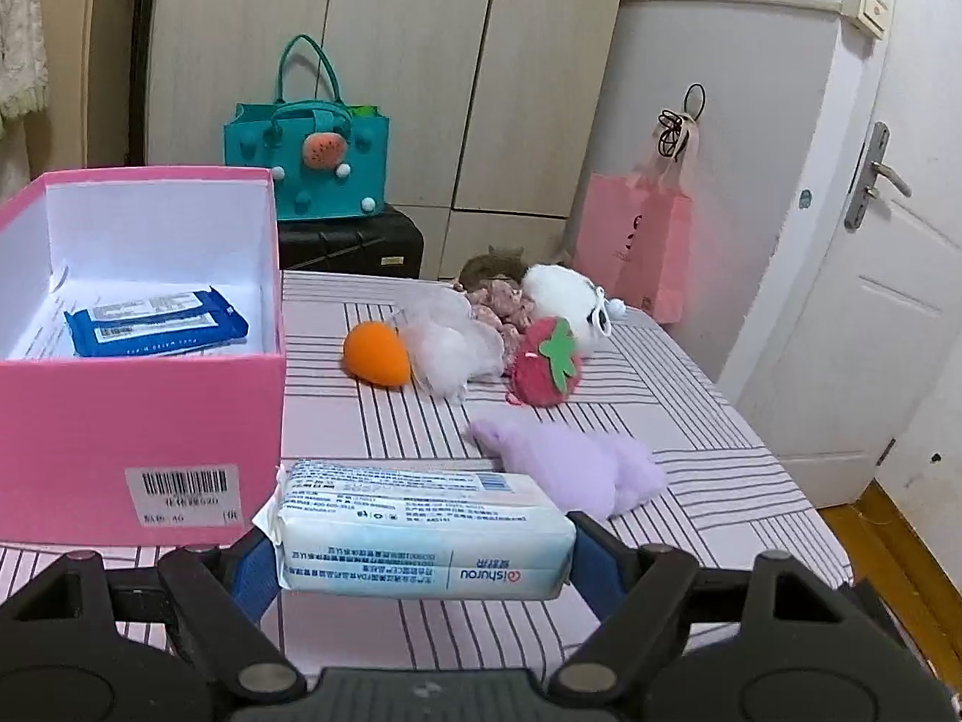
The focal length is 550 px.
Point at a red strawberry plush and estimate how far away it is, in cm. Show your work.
Position in the image: (547, 373)
Edge pixels: (545, 317), (545, 407)
Apparent size = 407 - 317 = 90 px
Physical size ≈ 6.6 cm
Depth = focal length * physical size / apparent size = 550 * 6.6 / 90 = 40.3 cm
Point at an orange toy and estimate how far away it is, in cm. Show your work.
Position in the image: (376, 355)
Edge pixels: (341, 351), (409, 358)
Apparent size = sqrt((409 - 341)^2 + (358 - 351)^2) = 68 px
Physical size ≈ 4.7 cm
Depth = focal length * physical size / apparent size = 550 * 4.7 / 68 = 38.0 cm
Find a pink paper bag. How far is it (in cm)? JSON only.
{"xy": [637, 249], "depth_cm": 102.8}
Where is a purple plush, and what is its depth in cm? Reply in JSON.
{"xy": [572, 464], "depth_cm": 27.5}
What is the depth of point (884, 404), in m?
1.084
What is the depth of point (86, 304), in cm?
39.0
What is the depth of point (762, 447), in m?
0.405
